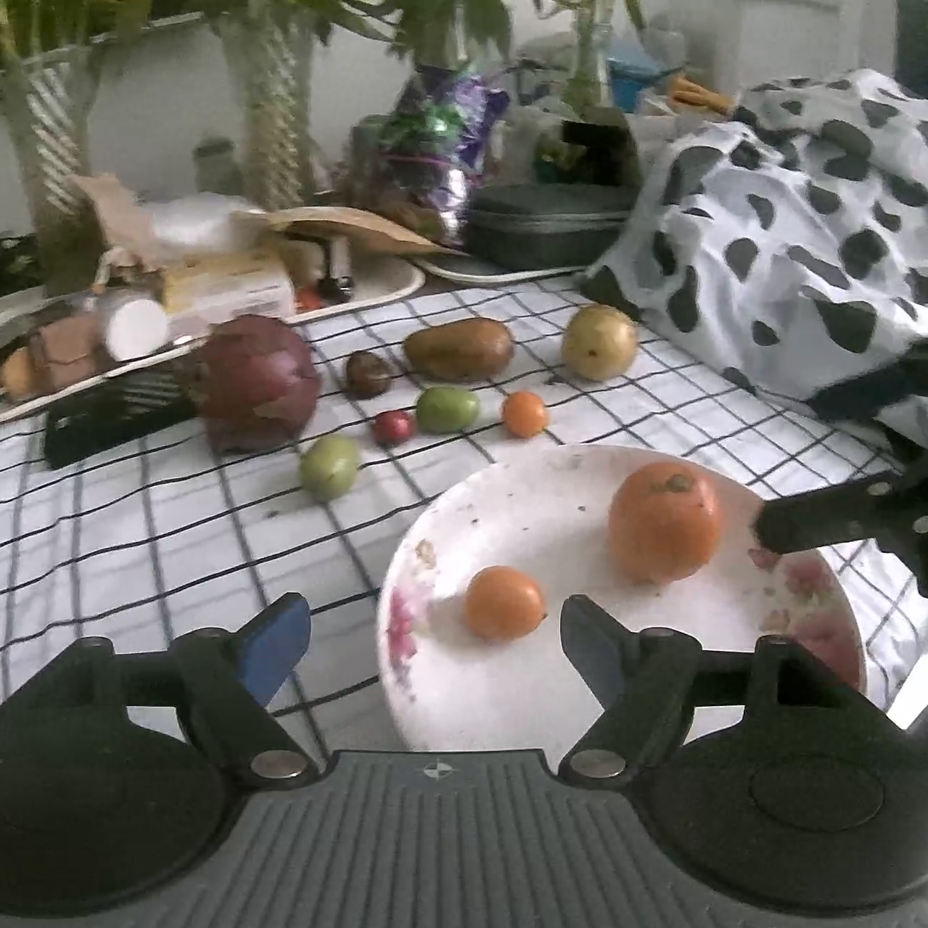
Find the true width of the dark fruit at pixel 366,373.
A. 6.9 cm
B. 30.4 cm
C. 3.3 cm
D. 14.5 cm
C
Which sits further from the lens, the yellow pear at pixel 598,342 or the dark case?
A. the yellow pear
B. the dark case
B
Who's farther from the camera here, the purple cabbage or the dark fruit at pixel 366,373?
A. the purple cabbage
B. the dark fruit
B
Which one is deeper in the image, the brown pear at pixel 459,349 or the black-spotted white cloth?
A. the brown pear
B. the black-spotted white cloth
B
Estimate how far from the lens the small red fruit at pixel 394,427 is.
A. 19.2 cm
B. 47.1 cm
C. 73.6 cm
D. 30.1 cm
D
